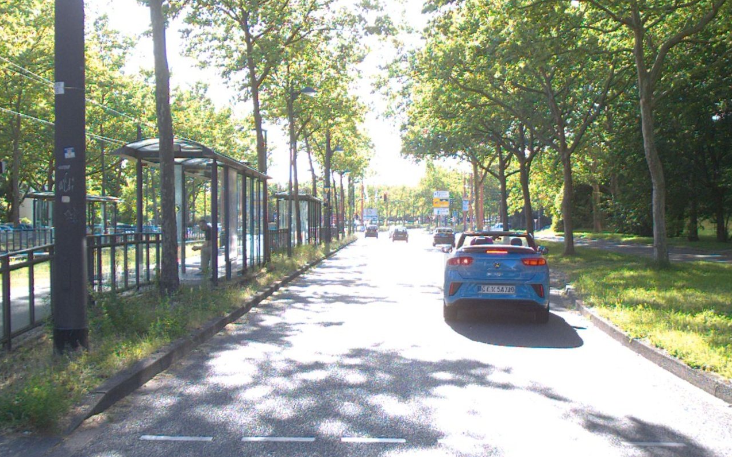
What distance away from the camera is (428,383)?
9.06m

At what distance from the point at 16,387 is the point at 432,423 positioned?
3.41 metres

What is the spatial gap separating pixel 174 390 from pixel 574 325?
800 cm

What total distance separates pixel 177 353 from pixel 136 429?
11.5 ft

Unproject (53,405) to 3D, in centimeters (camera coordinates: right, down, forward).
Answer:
(-228, 123, 685)

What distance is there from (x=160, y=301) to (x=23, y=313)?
2.49m

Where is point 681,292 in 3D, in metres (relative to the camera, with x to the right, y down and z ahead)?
(6.48, 1.26, 18.89)

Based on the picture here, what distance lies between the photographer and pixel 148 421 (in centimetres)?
721

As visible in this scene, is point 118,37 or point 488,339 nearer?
point 488,339

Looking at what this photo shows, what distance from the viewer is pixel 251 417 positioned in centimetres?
743

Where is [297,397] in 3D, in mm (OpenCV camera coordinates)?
(-605, 1424, 8221)

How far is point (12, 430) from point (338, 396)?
2800 mm

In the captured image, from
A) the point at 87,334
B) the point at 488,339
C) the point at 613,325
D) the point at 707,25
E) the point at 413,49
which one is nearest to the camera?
the point at 87,334

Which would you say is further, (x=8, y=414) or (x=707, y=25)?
(x=707, y=25)

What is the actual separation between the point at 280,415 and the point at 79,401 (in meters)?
1.56

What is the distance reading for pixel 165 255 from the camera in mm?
14955

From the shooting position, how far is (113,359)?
30.5 ft

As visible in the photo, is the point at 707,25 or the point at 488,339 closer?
the point at 488,339

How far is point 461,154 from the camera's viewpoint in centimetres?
7810

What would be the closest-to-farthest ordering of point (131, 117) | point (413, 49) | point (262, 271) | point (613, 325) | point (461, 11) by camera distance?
point (613, 325)
point (461, 11)
point (262, 271)
point (413, 49)
point (131, 117)

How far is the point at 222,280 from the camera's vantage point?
18464 millimetres

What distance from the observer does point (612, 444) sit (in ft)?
21.9

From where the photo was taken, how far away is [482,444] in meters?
6.49
